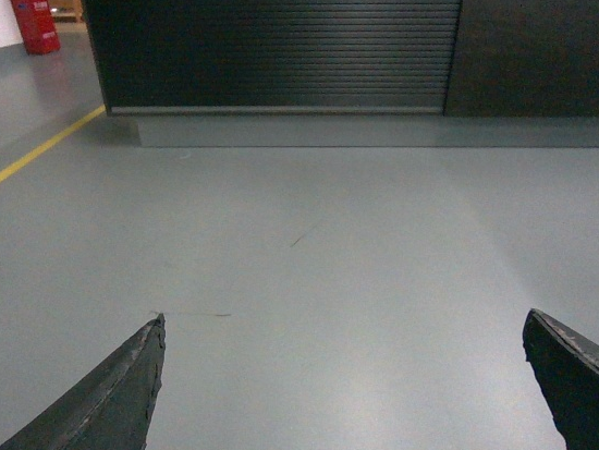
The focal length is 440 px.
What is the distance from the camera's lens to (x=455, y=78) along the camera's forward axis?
1579mm

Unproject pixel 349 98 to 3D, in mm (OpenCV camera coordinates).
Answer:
(184, -468, 1625)

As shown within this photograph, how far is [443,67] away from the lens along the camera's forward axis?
61.56 inches

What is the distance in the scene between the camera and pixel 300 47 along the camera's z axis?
5.082 feet

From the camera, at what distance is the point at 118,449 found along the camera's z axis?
0.259 ft

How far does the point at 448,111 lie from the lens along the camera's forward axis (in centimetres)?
163.2

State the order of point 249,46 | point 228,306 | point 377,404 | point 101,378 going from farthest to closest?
1. point 249,46
2. point 228,306
3. point 377,404
4. point 101,378

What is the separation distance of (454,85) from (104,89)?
1.29m

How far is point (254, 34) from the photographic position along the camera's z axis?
60.43 inches

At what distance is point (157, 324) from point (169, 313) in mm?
896

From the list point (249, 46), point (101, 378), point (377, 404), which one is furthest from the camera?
point (249, 46)

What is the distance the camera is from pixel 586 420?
3.06 inches

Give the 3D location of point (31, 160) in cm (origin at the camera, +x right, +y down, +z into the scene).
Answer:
(-104.4, -25.1, 169.8)

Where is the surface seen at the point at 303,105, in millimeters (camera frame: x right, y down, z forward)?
(15, -449, 1642)

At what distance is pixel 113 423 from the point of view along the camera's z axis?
0.252 ft

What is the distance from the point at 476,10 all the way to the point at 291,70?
25.77 inches

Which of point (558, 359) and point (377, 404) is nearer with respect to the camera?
point (558, 359)

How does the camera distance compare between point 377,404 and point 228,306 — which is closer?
point 377,404

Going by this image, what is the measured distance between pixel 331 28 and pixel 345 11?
0.07 meters

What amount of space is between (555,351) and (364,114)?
1.66 m

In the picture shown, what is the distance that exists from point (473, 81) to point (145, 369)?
1720 millimetres

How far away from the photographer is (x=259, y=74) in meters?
1.60

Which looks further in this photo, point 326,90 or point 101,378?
point 326,90
